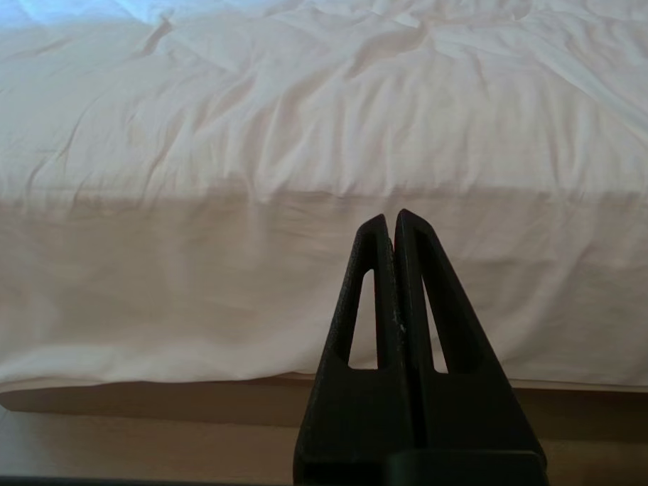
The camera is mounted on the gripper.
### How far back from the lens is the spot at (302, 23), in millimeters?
540 mm from the camera.

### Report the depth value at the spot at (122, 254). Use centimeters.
Depth: 41.6 cm.

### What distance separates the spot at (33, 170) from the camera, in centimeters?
That's 39.4 cm.

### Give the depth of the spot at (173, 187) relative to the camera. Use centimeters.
It's 37.3 cm away.

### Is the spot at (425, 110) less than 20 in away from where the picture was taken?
Yes

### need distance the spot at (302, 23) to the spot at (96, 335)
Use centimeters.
I'd say 41.7 cm.

